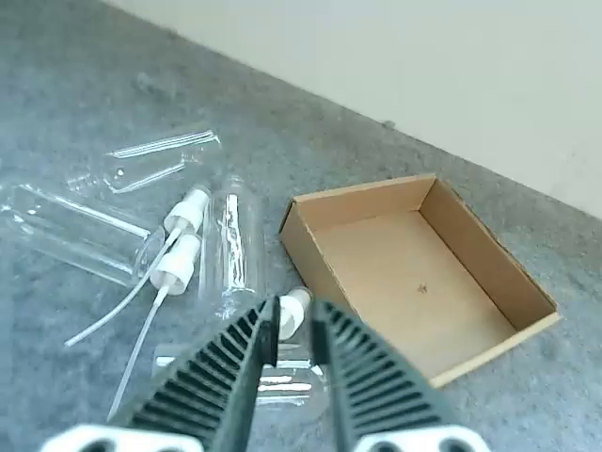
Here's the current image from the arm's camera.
What's the depth to point 461,170?
About 46.7 cm.
Range to point 234,260?
About 31.1 cm.
Report the depth value at point 4,270.
About 25.8 cm.
Estimate the camera's range to point 353,378.
About 9.4 cm.
please estimate depth for point 296,387
About 26.5 cm.
